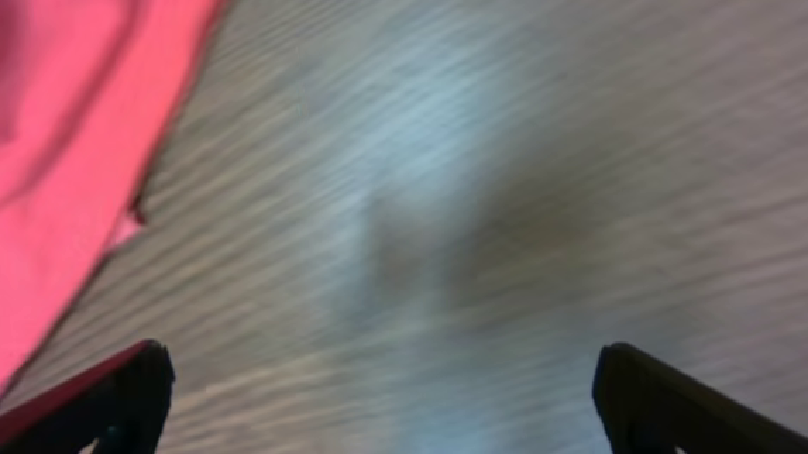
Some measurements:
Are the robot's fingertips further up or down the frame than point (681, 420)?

Up

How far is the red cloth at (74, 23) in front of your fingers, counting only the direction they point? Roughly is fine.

6 in

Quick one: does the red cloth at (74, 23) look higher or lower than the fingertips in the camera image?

Higher

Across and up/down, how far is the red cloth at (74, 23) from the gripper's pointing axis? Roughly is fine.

Left by 6 in, up by 2 in

